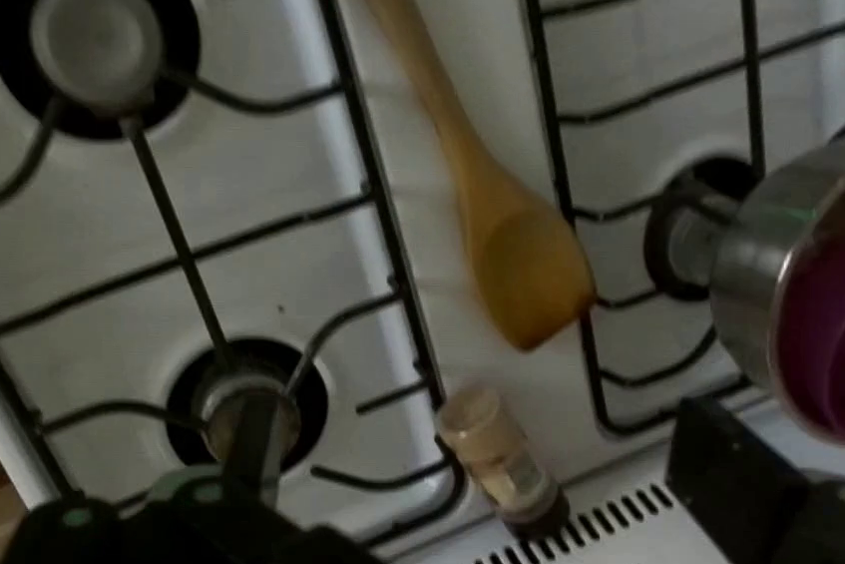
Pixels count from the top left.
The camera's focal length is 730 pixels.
Would a 2 centimetres gap between the fingers be too small for the spice bottle? -> yes
Hey, the place where the spice bottle located at (481,430) is: how would the wooden spoon located at (530,268) have to move to get there, in the camera's left/right, up/down and forward/back? In cm, please. Use signs: + is right and down and forward. -> [-3.1, 9.5, -0.9]
